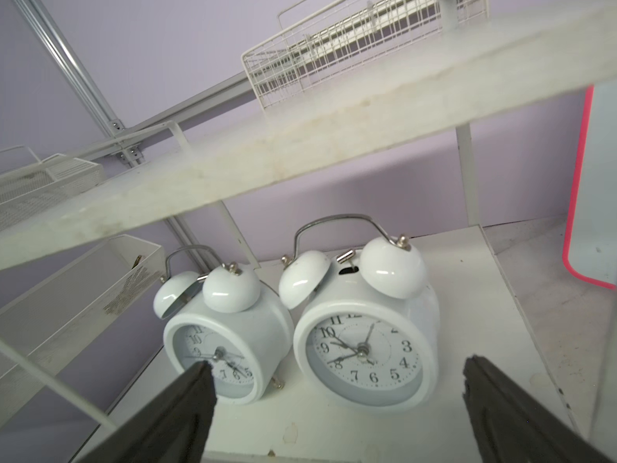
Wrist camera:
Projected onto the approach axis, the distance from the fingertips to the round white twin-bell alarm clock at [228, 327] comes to 5.8 cm.
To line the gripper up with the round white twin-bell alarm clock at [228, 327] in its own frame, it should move 7.0 cm to the left and 4.1 cm down.
